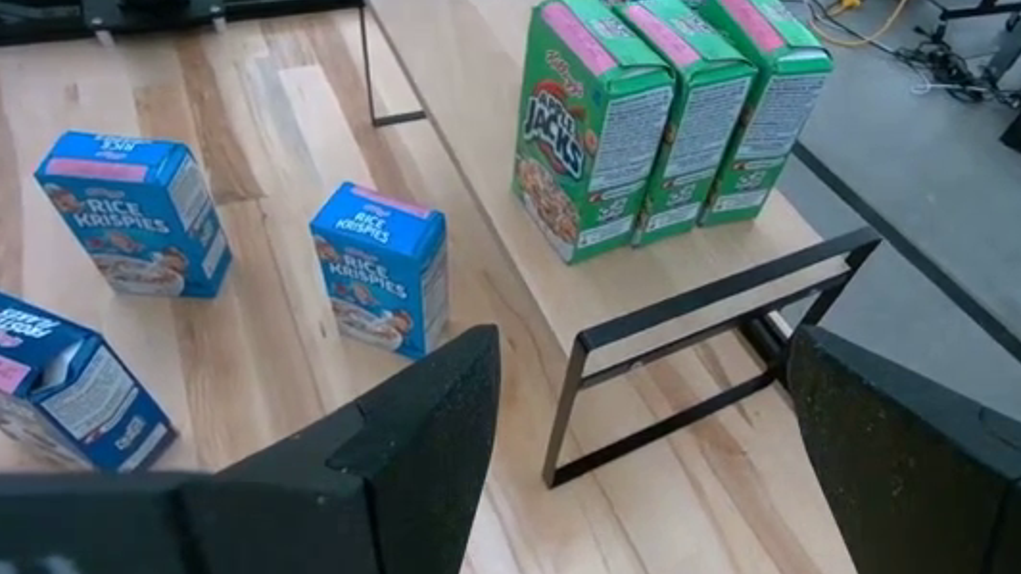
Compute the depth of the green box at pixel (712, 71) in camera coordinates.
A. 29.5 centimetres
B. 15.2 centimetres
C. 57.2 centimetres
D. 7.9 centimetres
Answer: A.
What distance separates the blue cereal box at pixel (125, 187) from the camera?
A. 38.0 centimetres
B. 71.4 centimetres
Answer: A.
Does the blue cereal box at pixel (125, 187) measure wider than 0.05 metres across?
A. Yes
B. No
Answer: A.
